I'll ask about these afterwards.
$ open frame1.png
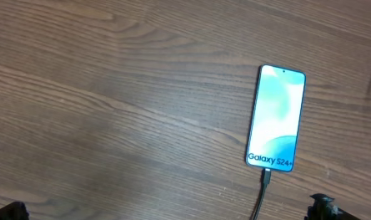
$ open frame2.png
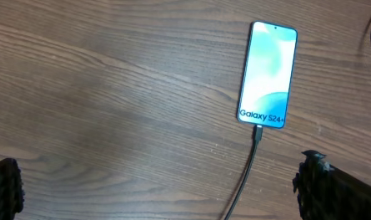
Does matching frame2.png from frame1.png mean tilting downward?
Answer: yes
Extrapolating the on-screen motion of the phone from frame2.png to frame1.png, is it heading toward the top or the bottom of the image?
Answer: the bottom
